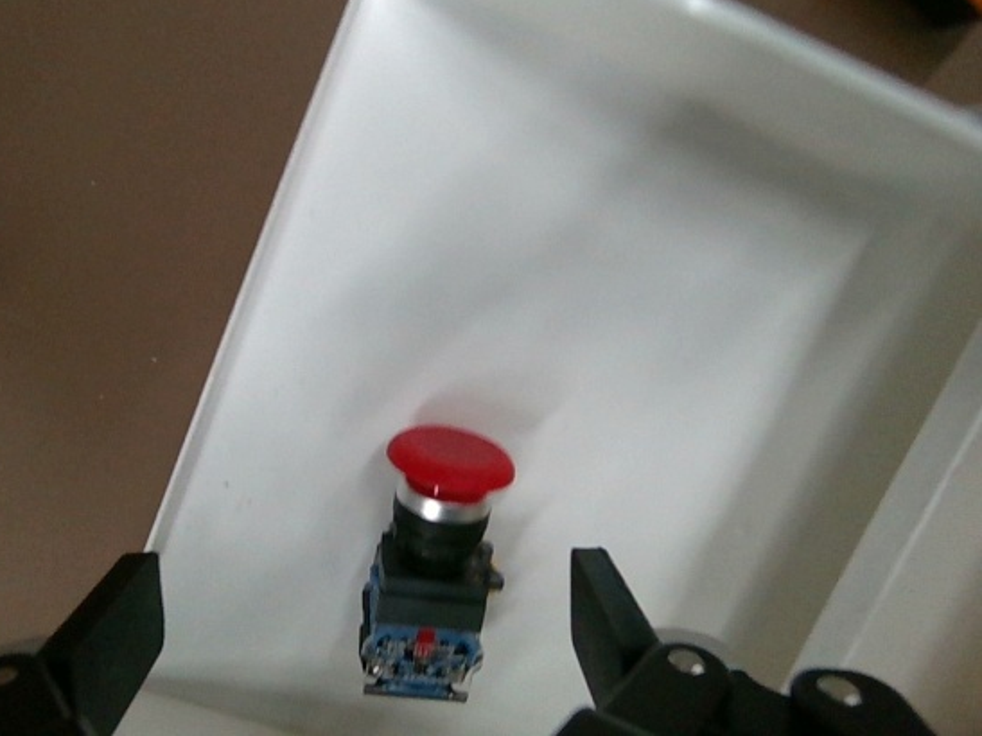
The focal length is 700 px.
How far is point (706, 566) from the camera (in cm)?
26.9
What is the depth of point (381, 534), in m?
0.26
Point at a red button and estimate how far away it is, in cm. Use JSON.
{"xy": [453, 465], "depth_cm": 23.3}
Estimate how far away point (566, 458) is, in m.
0.26
